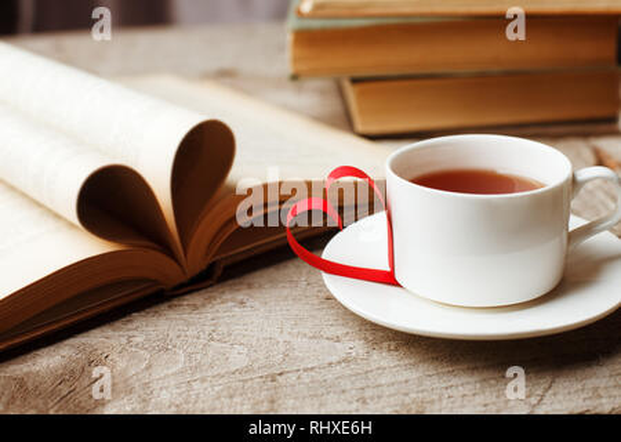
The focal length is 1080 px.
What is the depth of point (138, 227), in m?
0.514
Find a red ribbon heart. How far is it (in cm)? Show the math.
Location: (337, 218)
Edge pixels: (326, 180), (366, 279)
Span in pixels = sqrt((366 - 326)**2 + (279 - 180)**2) = 107 px
Physical span ~ 4.8 cm
Depth = focal length * physical span / span in pixels = 1080 * 4.8 / 107 = 48.4 cm
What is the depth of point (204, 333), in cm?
47.6
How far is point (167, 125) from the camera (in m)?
0.493
